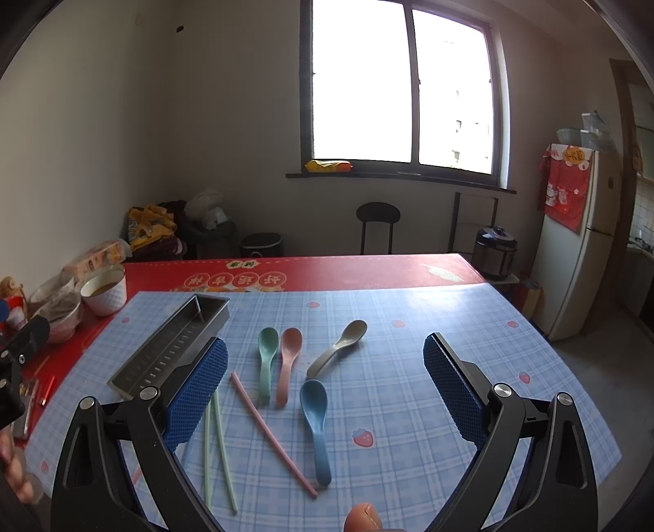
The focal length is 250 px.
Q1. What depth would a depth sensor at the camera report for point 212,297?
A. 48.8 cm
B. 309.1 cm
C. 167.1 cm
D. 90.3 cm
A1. A

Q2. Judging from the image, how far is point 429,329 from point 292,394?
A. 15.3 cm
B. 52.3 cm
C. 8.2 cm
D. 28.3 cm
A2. D

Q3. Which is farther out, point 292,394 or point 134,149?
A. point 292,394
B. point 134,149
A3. B

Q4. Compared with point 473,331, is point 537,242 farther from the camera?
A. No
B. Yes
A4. B

